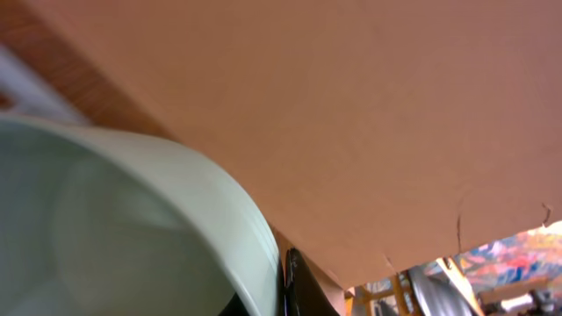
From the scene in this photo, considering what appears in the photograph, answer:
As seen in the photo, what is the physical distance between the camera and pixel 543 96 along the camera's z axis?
29.7cm

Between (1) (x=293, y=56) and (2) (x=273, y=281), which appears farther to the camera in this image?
(1) (x=293, y=56)

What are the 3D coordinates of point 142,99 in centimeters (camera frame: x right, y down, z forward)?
(-15.6, -6.6, 32.6)

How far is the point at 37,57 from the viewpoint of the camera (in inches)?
10.61

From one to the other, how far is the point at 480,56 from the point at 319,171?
0.685 ft

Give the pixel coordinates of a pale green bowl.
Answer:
[132, 229]

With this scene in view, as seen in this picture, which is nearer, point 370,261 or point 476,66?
point 476,66

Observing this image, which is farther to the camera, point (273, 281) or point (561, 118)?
point (561, 118)

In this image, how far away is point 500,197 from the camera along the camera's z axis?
39.1cm

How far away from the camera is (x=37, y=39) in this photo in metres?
0.28

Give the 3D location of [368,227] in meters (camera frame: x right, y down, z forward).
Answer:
(0.139, 0.109, 0.439)

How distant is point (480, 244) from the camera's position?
18.03 inches

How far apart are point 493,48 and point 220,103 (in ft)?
0.91

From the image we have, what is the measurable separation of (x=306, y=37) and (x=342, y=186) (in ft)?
0.66

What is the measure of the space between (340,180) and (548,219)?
32.5 centimetres

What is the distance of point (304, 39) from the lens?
0.888 ft

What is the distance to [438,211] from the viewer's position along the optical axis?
409 millimetres

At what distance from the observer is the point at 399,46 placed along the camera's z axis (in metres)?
0.27
